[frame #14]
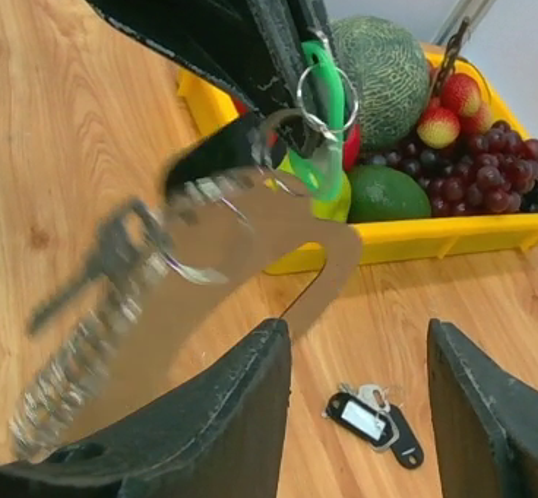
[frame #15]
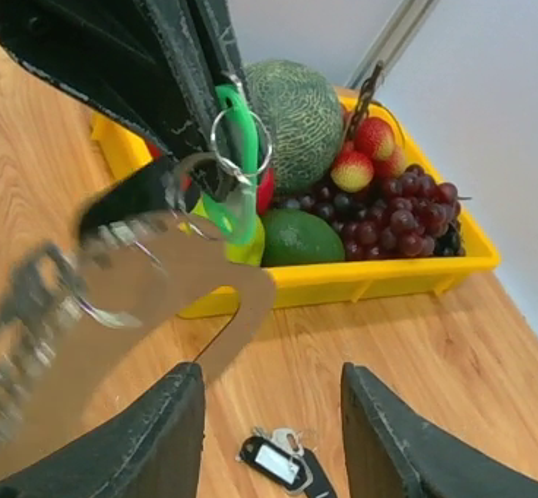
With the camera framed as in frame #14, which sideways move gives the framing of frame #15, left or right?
Right
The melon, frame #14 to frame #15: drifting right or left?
Left
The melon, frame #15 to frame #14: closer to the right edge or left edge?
Right edge
